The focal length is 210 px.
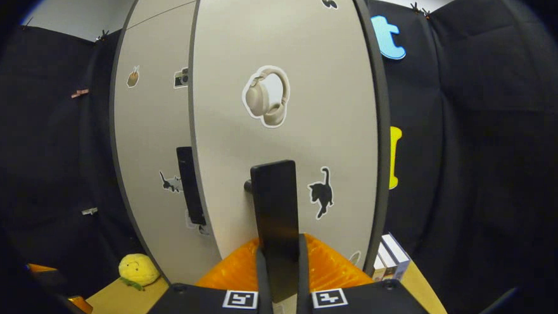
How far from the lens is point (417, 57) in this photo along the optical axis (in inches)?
17.04

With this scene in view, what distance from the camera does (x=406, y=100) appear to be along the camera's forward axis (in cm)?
46.4

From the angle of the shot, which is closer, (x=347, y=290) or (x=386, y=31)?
(x=347, y=290)

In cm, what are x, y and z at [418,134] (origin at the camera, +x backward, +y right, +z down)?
(-47.4, 39.4, -6.6)

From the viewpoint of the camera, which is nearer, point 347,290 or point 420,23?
point 347,290

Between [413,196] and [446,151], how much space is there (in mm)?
185

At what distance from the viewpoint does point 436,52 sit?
0.415m

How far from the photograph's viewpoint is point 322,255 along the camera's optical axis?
0.348 feet

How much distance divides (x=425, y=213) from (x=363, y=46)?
0.623 meters

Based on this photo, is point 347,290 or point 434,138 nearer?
point 347,290

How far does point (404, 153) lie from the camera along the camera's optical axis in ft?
1.606

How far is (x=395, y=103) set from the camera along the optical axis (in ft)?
1.544

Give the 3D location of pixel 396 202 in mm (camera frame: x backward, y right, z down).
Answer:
(-515, 344, 157)

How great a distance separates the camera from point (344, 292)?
0.210 feet

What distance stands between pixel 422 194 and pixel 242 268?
61.1 centimetres

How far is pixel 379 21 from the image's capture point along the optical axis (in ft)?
1.401

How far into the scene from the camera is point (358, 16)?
5.82 inches

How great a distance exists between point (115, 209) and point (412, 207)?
3.045 ft

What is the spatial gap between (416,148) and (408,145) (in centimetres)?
3.1

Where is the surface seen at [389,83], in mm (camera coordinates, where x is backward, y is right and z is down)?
(-463, 303, -226)

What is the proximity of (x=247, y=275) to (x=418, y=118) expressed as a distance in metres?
0.590
